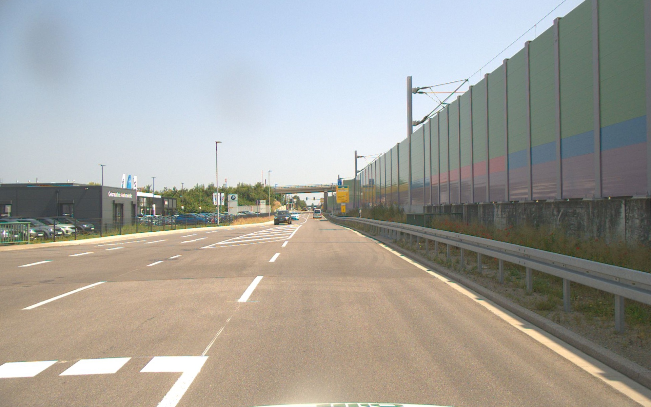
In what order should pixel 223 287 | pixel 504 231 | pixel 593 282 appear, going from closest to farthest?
pixel 593 282, pixel 223 287, pixel 504 231

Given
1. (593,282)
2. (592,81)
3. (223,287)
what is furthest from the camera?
(592,81)

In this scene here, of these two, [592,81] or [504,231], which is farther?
[504,231]

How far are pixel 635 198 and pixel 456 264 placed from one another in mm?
4244

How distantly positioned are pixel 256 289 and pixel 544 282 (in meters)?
4.94

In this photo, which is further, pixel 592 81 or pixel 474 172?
pixel 474 172

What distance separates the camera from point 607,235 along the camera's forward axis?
11.6 m

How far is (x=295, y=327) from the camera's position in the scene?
6.75 metres

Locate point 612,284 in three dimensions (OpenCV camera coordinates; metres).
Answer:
(3.26, 0.92, 6.33)

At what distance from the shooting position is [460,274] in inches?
452

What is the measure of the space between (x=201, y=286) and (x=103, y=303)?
185 centimetres

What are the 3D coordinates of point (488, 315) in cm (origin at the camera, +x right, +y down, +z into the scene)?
(214, 150, 744)

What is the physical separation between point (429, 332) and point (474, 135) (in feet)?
56.3

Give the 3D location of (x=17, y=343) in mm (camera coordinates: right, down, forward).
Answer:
(-3616, 1575, 6308)

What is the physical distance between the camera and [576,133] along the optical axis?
13780mm

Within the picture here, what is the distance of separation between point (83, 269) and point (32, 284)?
2.71 metres

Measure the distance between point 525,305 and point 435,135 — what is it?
874 inches

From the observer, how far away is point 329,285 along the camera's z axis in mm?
10099

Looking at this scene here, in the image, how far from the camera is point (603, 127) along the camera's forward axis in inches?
493

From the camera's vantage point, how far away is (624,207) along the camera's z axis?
11.1 m

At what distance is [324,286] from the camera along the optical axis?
10.0 metres

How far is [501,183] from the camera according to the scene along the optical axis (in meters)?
19.3

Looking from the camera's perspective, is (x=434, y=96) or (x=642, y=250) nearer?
(x=642, y=250)
